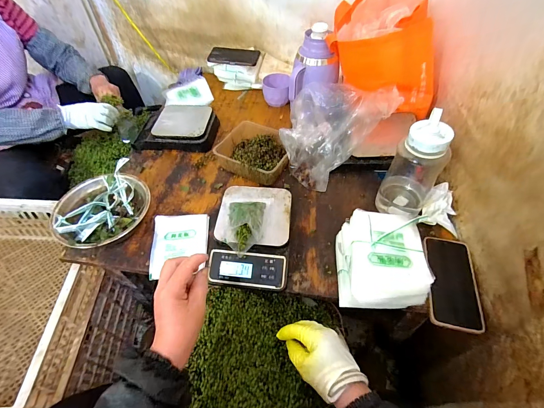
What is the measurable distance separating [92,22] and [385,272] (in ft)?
3.933

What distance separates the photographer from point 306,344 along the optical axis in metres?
0.406

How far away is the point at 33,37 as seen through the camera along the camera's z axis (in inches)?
33.16

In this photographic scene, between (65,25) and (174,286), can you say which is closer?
(174,286)

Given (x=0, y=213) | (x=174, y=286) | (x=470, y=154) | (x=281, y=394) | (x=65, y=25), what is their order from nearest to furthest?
(x=174, y=286)
(x=281, y=394)
(x=470, y=154)
(x=0, y=213)
(x=65, y=25)

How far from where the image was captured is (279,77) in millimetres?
878

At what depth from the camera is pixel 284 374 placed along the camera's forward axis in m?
0.479

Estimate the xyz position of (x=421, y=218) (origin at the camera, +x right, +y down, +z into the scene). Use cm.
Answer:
(26.1, 2.6, 49.9)

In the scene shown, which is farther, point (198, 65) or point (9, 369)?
point (198, 65)

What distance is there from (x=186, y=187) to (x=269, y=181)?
0.206m

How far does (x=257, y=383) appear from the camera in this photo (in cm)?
46.9

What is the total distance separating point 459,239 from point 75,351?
83.8 cm

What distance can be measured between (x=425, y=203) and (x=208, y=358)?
20.32 inches

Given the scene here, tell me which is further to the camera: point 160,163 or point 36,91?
point 36,91

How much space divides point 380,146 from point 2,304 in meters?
0.985

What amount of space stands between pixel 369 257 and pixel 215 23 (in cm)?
87.8

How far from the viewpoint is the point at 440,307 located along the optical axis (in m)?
0.564

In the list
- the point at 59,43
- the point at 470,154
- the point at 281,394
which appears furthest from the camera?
the point at 59,43

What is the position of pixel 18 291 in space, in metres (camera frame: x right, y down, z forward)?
(-0.642, 0.223, 0.689)

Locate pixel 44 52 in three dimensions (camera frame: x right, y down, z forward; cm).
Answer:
(-72.3, -48.2, 87.0)

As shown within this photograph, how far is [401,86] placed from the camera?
663 millimetres

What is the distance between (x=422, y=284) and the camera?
42.9cm

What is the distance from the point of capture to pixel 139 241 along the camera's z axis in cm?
58.4
